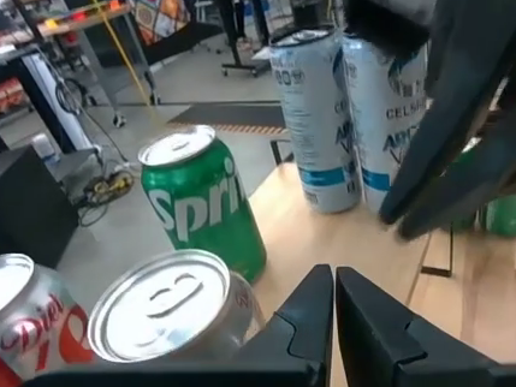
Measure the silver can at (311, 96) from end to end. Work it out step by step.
True span ≈ 15.5 cm
Opposite edges: (302, 30), (327, 212)
Span in the image = √((327 - 302)² + (212 - 30)²) = 184 px
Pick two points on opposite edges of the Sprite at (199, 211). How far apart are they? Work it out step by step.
True span ≈ 6.0 cm
Opposite edges: (162, 225), (245, 195)
Span in the image = √((245 - 162)² + (225 - 195)²) = 88 px
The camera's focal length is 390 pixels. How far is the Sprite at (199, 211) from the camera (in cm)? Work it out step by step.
Depth = focal length × true span / span in the image = 390 × 6.0 / 88 = 26.6 cm
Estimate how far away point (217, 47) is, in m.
5.192
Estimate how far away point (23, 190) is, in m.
2.008
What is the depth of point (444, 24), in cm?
13.0
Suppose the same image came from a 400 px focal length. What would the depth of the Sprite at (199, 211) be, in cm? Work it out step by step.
Depth = focal length × true span / span in the image = 400 × 6.0 / 88 = 27.3 cm
